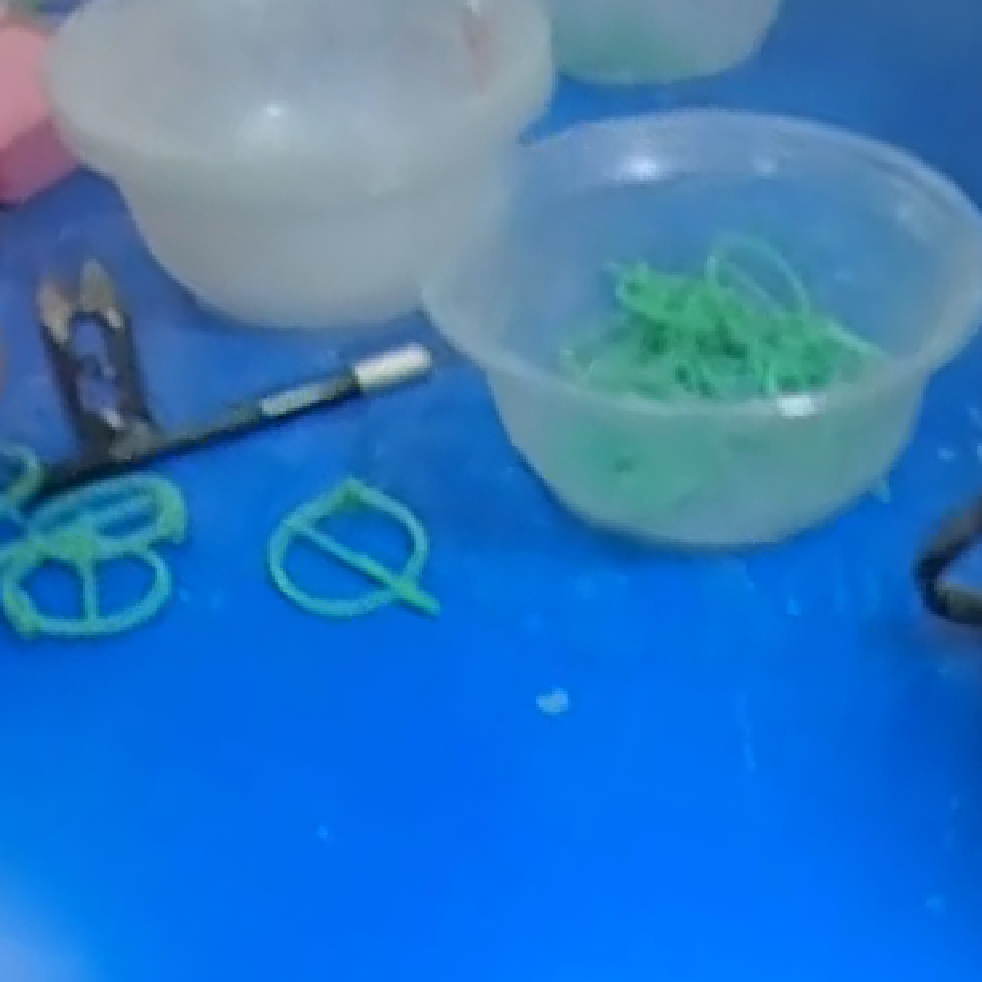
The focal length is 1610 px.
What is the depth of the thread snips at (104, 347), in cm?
44.9
